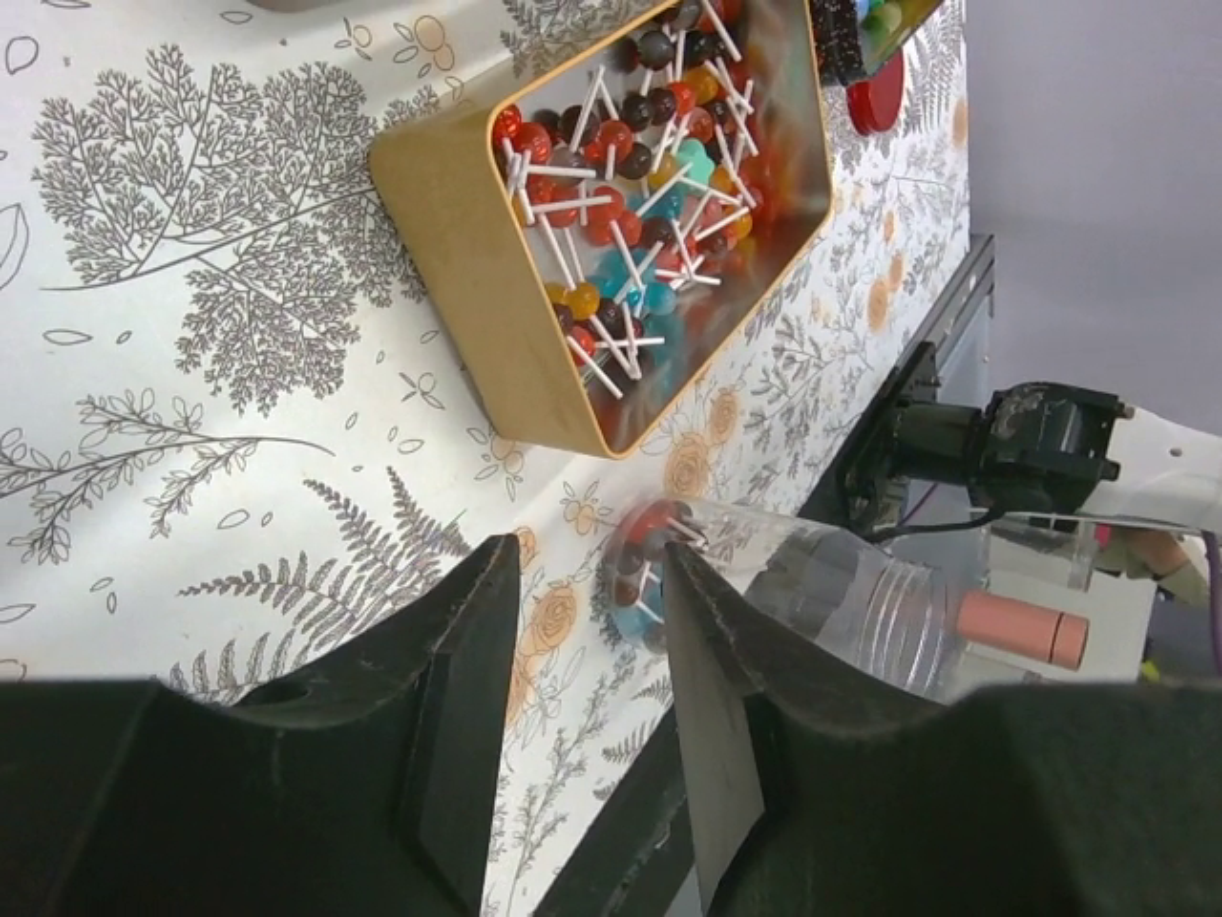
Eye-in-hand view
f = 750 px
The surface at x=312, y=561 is 0 cm above the work surface.
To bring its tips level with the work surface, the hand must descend 11 cm.
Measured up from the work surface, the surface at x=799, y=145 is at 4 cm.
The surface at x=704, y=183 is 2 cm above the work surface.
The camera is 20 cm above the work surface.
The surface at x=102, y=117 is 0 cm above the work surface.
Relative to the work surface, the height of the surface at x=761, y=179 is 2 cm.
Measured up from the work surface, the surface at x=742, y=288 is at 4 cm.
